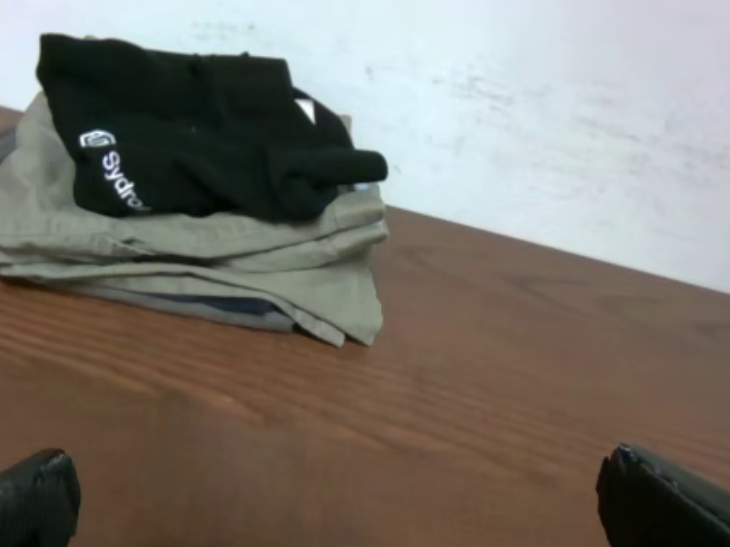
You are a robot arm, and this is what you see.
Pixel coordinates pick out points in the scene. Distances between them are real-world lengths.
Question: Distance from the spot at pixel <158, 515> to the spot at pixel <161, 161>?
Answer: 21.5 centimetres or so.

Question: Report the depth value at the spot at pixel <161, 161>.
Answer: Depth: 35.5 centimetres.

Question: Determine the distance from the spot at pixel <329, 506> to the spot at pixel <346, 513>.
Answer: Looks like 0.9 centimetres.

Question: Who's farther from the camera here, the spot at pixel <265, 178> or the spot at pixel <329, 506>?
Answer: The spot at pixel <265, 178>, I'd say.

